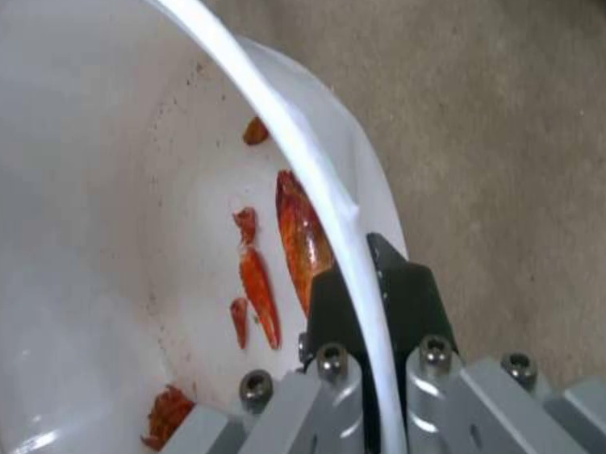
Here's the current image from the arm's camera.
far object point (43, 204) vs point (293, 31):
point (293, 31)
further back: point (545, 161) or point (392, 146):
point (392, 146)
point (498, 233) z-depth:
26.0 in
estimated 3D distance, point (293, 31) to point (393, 174):
13.4 in
estimated 3D distance, point (393, 24) to point (545, 161):
13.2 in
point (393, 24) observed depth:
29.5 in
depth to point (393, 174):
29.3 in
